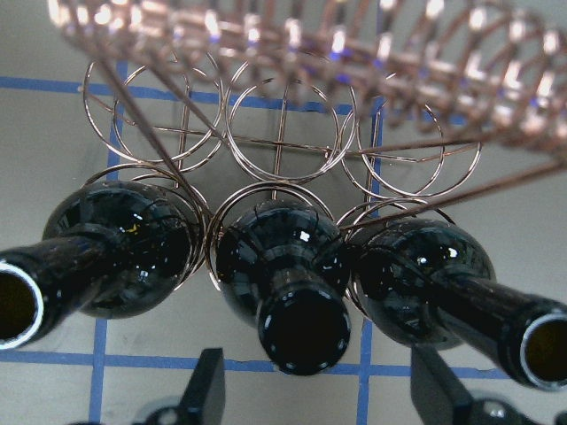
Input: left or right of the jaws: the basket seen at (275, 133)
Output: left
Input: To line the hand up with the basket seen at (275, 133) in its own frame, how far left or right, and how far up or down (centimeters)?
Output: left: 2.1 centimeters, up: 11.1 centimeters
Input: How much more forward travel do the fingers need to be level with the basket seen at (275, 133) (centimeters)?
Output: approximately 22.8 centimeters
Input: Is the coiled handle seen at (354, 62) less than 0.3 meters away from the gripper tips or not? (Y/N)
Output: Y
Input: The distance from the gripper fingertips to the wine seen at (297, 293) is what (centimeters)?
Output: approximately 5.4 centimeters
